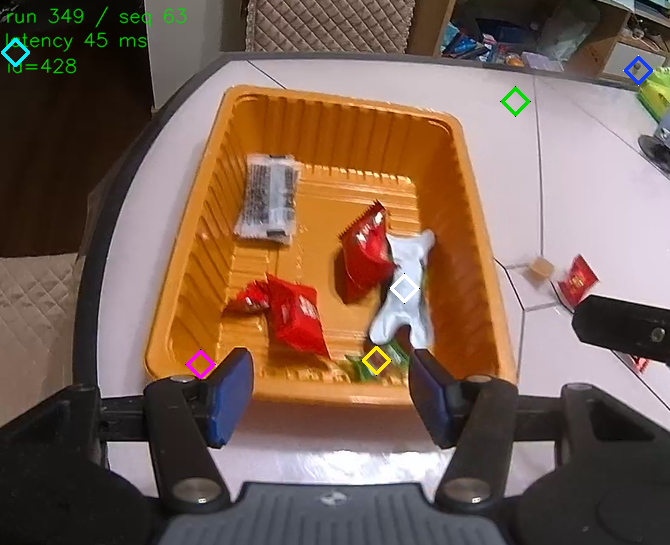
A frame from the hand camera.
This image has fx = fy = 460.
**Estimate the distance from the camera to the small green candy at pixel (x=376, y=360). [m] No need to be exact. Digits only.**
0.31

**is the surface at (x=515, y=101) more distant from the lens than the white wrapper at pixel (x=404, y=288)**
yes

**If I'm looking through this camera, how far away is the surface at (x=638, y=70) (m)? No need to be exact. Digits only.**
1.17

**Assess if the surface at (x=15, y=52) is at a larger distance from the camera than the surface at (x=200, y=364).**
yes

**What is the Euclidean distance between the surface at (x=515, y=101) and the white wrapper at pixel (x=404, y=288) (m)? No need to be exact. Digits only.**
0.40

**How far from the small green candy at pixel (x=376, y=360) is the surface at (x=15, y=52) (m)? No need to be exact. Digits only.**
2.45

